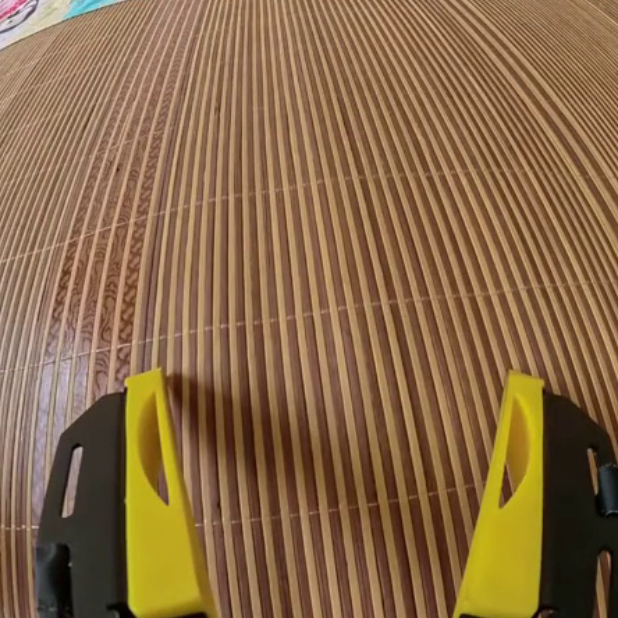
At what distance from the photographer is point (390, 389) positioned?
14.7cm

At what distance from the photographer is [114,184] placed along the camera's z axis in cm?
22.3

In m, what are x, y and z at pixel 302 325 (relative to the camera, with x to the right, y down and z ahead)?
(-0.003, 0.007, 0.164)

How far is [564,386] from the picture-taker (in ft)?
0.462

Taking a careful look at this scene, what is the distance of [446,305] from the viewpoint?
163mm

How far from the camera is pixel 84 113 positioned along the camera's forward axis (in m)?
0.277

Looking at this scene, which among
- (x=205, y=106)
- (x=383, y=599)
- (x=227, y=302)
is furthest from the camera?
(x=205, y=106)

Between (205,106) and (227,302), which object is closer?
(227,302)

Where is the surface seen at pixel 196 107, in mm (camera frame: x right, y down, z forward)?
(-78, -142, 254)

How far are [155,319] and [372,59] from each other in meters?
0.253

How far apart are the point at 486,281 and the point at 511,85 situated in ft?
0.650

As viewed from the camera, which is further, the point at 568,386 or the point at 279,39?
the point at 279,39

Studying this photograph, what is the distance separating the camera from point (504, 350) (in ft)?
0.497

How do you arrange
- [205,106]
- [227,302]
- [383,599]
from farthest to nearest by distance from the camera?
1. [205,106]
2. [227,302]
3. [383,599]

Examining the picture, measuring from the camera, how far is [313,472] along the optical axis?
0.439ft

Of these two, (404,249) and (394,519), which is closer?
(394,519)

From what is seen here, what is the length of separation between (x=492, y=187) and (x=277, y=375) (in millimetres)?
153

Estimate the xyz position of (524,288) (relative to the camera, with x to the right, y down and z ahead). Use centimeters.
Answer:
(9.9, -1.2, 16.6)

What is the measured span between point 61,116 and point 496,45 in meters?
0.380

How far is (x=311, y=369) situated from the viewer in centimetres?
15.4

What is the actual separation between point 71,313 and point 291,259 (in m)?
0.114

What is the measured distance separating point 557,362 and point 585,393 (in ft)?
0.060

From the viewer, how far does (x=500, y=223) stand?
185 mm
